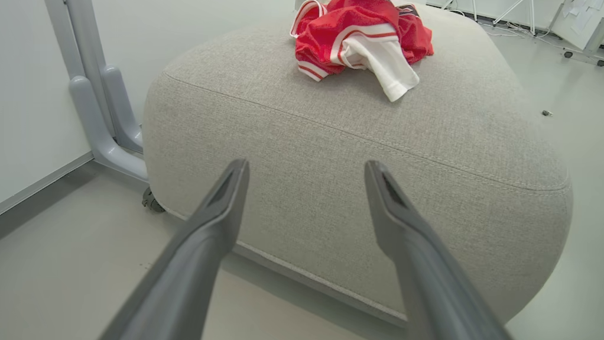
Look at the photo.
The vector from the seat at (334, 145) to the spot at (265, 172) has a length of 8.7 centimeters.
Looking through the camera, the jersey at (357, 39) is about 30.8 centimeters away.
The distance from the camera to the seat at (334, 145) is 30.9 centimeters.
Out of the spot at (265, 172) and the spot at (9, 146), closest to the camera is the spot at (265, 172).
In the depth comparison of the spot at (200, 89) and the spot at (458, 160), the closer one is the spot at (458, 160).
